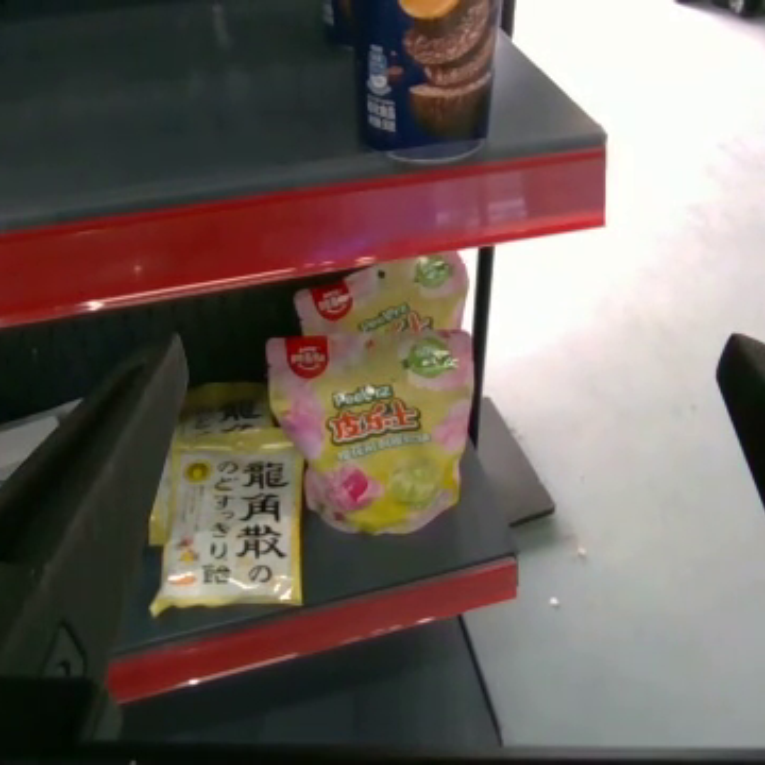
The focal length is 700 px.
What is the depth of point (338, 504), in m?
0.648
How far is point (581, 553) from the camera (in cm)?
122.1
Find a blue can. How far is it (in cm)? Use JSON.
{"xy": [423, 39], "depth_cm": 29.5}
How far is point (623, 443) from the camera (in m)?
1.385
